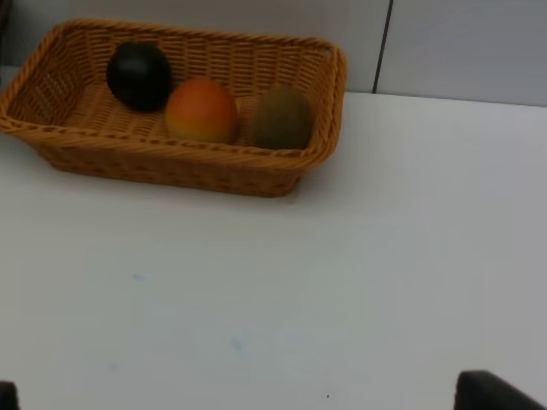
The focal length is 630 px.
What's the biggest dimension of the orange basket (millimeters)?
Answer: 295 millimeters
